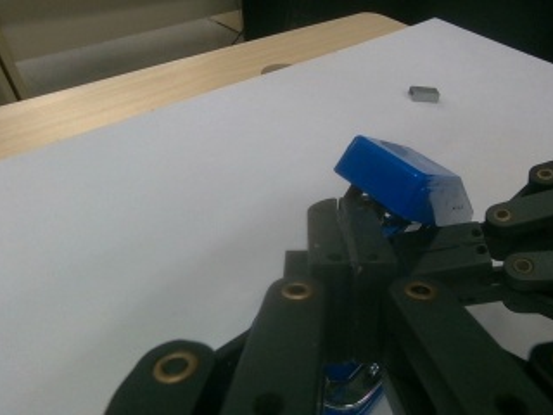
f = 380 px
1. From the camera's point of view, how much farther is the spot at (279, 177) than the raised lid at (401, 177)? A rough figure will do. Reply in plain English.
The spot at (279, 177) sits 129 millimetres further back.
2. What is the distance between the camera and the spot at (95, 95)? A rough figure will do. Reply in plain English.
Approximately 327 millimetres.
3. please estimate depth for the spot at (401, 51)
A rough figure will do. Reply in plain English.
388 millimetres from the camera.
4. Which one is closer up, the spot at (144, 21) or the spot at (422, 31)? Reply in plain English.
It looks like the spot at (422, 31) is nearer.
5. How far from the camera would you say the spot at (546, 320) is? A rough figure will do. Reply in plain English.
Looks like 175 millimetres.
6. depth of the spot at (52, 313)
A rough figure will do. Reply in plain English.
165 millimetres.
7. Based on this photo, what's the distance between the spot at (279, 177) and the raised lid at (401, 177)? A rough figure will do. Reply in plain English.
About 134 millimetres apart.
